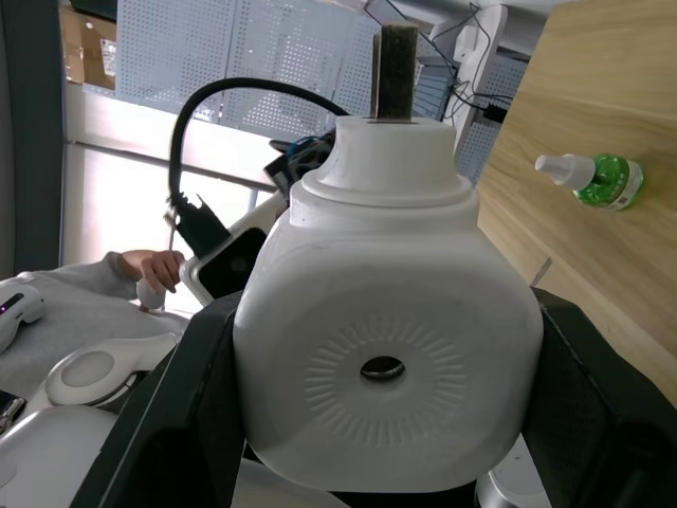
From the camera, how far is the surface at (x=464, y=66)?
96.4 cm
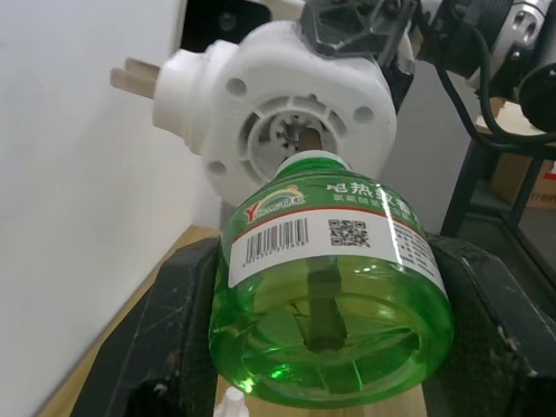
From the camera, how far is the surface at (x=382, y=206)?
7.7 cm
